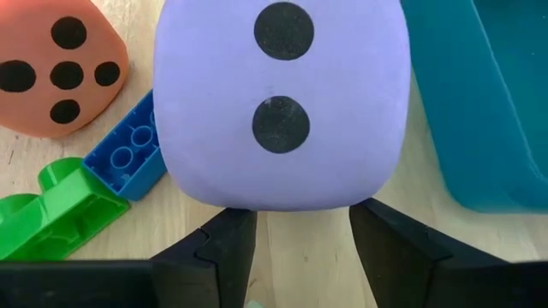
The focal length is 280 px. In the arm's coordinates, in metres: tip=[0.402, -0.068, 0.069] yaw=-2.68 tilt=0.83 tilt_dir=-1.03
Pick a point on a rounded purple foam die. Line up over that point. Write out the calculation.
Rounded purple foam die: pixel (282, 74)
Going straight down, the gripper lands at: (301, 202)
Error right in the image ≈ -0.005 m
Error up in the image ≈ 0.021 m
Image right, in the arm's axes = (cos(yaw), sin(yaw)) = (cos(-2.68), sin(-2.68)) = (-0.895, -0.445)
Image up, in the arm's axes = (-sin(yaw), cos(yaw)) = (0.445, -0.895)
Move = error right * image right + error up * image up = -0.005 * (-0.895, -0.445) + 0.021 * (0.445, -0.895) = (0.014, -0.017) m
Target = tip + move = (0.402, -0.068) + (0.014, -0.017) = (0.416, -0.085) m
Distance to move = sqrt(0.014^2 + (-0.017)^2) = 0.022 m
Lined up to begin with (within 0.02 m)? 0.022 >= 0.02, so no
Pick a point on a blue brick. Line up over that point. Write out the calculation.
Blue brick: pixel (124, 161)
Going straight down, the gripper lands at: (301, 202)
Error right in the image ≈ -0.100 m
Error up in the image ≈ 0.035 m
Image right, in the arm's axes = (cos(yaw), sin(yaw)) = (cos(-2.68), sin(-2.68)) = (-0.895, -0.445)
Image up, in the arm's axes = (-sin(yaw), cos(yaw)) = (0.445, -0.895)
Move = error right * image right + error up * image up = -0.100 * (-0.895, -0.445) + 0.035 * (0.445, -0.895) = (0.105, 0.013) m
Target = tip + move = (0.402, -0.068) + (0.105, 0.013) = (0.507, -0.055) m
Distance to move = sqrt(0.105^2 + 0.013^2) = 0.106 m
Lined up to begin with (within 0.02 m)? 0.106 >= 0.02, so no
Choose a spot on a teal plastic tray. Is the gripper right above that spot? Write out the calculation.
Teal plastic tray: pixel (480, 38)
Going straight down, the gripper lands at: (301, 202)
Error right in the image ≈ 0.078 m
Error up in the image ≈ 0.065 m
Image right, in the arm's axes = (cos(yaw), sin(yaw)) = (cos(-2.68), sin(-2.68)) = (-0.895, -0.445)
Image up, in the arm's axes = (-sin(yaw), cos(yaw)) = (0.445, -0.895)
Move = error right * image right + error up * image up = 0.078 * (-0.895, -0.445) + 0.065 * (0.445, -0.895) = (-0.041, -0.093) m
Target = tip + move = (0.402, -0.068) + (-0.041, -0.093) = (0.361, -0.161) m
Distance to move = sqrt((-0.041)^2 + (-0.093)^2) = 0.102 m
Lined up (within 0.02 m)? 0.102 >= 0.02, so no
